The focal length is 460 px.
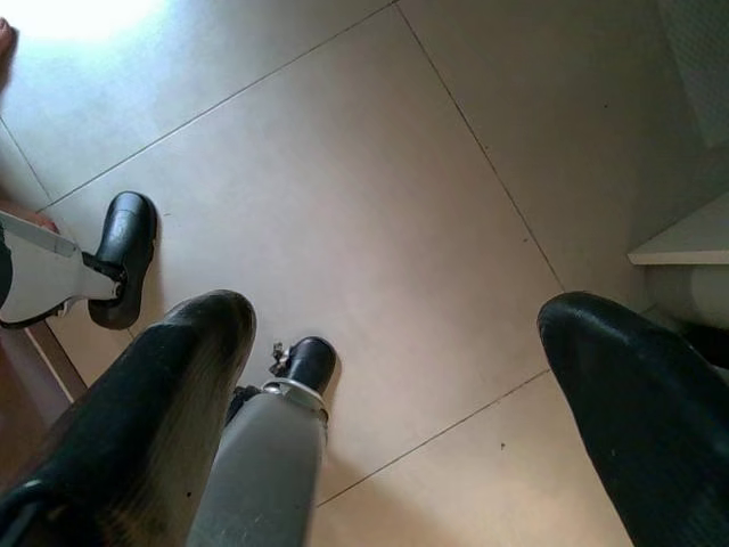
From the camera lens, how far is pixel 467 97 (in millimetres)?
651

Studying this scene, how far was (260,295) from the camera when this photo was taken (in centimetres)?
65.6

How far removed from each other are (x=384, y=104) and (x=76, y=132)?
1.403 feet

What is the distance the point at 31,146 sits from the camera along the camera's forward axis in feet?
2.085

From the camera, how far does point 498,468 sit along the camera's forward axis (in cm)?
68.1

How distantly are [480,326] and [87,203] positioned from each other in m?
0.583

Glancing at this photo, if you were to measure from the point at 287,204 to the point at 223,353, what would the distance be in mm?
581

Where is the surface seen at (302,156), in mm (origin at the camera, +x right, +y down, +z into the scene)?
(-84, -155, 646)

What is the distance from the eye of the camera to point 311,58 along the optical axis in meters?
0.638

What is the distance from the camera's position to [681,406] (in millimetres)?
62

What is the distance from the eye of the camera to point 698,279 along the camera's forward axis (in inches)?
22.05

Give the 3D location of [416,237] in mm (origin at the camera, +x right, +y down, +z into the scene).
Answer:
(77, -43, 660)

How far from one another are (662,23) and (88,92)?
2.674ft

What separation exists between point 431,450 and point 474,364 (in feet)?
0.467

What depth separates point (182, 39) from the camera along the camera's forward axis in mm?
632

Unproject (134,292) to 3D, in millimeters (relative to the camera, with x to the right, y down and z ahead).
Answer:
(-313, 34, 634)

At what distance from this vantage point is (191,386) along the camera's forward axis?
0.068 meters

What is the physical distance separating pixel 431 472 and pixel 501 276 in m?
0.306
